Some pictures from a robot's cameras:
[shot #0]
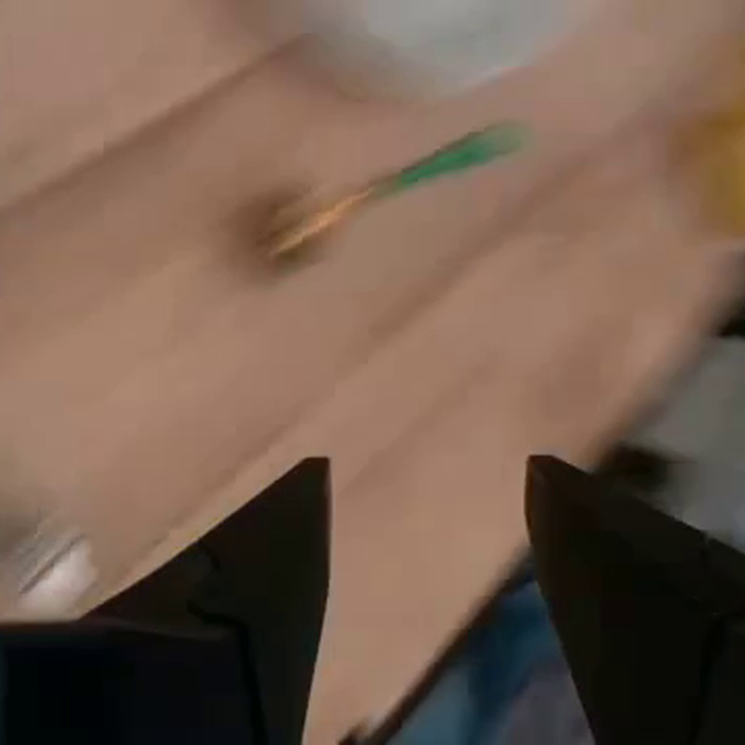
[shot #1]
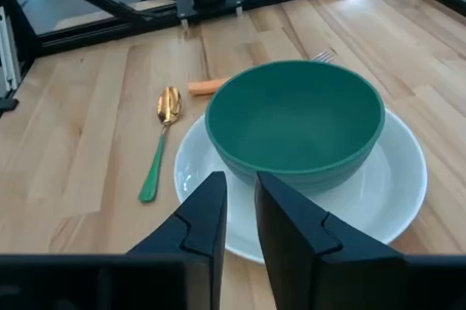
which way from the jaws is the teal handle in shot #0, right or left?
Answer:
right
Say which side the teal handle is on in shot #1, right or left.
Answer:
left
